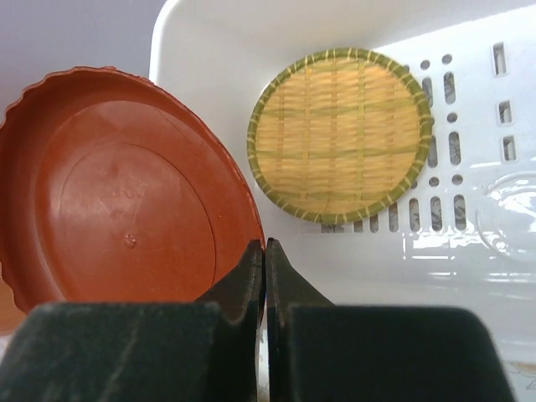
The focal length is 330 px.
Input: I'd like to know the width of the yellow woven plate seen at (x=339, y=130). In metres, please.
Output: Best guess: 0.176 metres.
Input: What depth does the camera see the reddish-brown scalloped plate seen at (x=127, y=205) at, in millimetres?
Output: Roughly 172 millimetres from the viewpoint.
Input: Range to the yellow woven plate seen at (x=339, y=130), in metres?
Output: 0.330 metres or so.
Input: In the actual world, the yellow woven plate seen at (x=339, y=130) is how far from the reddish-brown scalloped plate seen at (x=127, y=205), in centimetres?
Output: 22.7 centimetres or so.
